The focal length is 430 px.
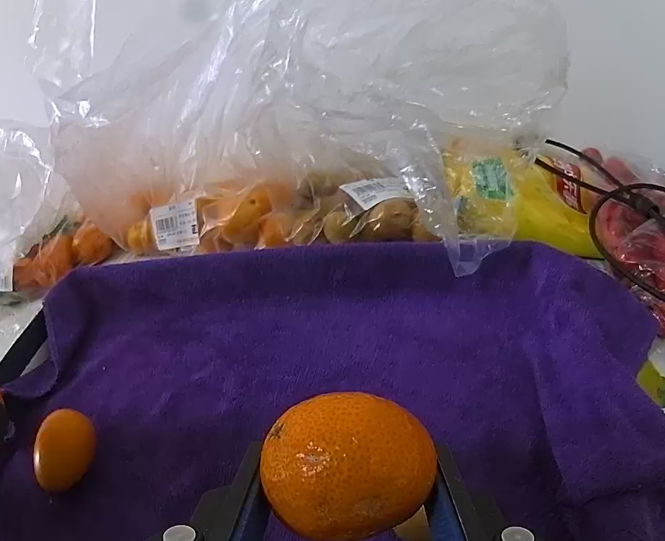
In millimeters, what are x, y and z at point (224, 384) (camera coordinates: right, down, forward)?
(-57, 58, 216)

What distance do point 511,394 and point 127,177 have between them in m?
0.294

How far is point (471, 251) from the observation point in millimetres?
228

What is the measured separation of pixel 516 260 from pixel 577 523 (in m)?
0.145

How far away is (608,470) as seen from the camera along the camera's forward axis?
113 mm

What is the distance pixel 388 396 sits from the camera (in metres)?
0.196

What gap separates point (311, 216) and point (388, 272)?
0.287 feet

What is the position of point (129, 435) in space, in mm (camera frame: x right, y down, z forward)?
(-105, 80, 193)

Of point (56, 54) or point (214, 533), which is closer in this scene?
point (214, 533)

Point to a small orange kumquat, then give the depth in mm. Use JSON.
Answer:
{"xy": [64, 448], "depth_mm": 163}

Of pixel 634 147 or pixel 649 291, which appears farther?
pixel 634 147

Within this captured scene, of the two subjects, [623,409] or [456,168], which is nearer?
[623,409]

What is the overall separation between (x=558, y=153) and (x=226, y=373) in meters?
0.318

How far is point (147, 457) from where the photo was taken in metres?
0.181

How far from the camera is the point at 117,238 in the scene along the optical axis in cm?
36.0

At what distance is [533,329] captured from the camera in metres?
0.205

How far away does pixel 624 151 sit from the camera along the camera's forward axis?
1.111 ft

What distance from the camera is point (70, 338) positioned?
251mm
